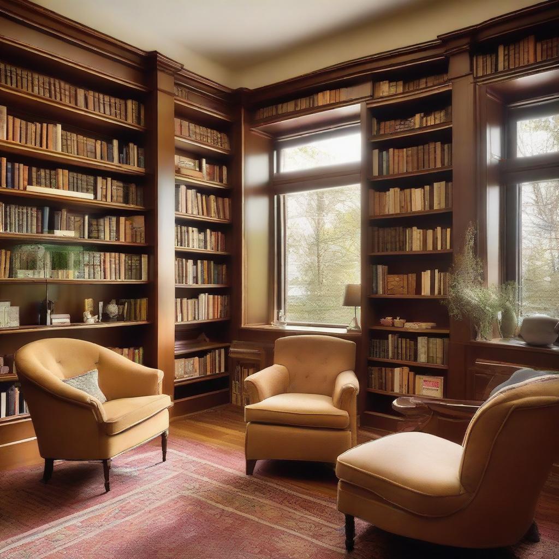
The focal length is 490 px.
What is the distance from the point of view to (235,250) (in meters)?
5.23

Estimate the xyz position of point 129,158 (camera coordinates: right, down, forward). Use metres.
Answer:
(-1.34, -1.08, 4.38)

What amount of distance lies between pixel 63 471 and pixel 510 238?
3.87m

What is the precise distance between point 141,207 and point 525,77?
331 cm

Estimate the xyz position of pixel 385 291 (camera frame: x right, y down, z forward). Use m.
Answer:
(0.95, 0.11, 4.41)

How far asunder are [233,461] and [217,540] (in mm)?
1110

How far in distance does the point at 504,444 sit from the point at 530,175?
2.71m

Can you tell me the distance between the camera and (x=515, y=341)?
3.75 metres

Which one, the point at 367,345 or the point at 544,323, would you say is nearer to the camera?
the point at 544,323

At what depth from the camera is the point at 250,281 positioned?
17.3ft

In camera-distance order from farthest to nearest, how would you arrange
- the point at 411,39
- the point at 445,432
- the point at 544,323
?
the point at 411,39, the point at 544,323, the point at 445,432

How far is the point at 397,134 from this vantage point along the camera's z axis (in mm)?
4270

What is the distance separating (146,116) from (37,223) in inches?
56.1

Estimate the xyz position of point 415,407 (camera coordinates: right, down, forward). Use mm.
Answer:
(773, 730, 2789)

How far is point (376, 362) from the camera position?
14.6ft

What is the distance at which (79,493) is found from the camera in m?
3.03

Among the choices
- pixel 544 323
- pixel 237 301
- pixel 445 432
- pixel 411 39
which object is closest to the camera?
pixel 445 432

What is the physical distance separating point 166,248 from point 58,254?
3.10 ft

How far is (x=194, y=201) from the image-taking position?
4926 mm

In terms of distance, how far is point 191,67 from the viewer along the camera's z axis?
16.4 feet

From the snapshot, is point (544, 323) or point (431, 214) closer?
point (544, 323)

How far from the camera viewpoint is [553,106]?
13.0ft

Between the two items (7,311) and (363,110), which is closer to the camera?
(7,311)
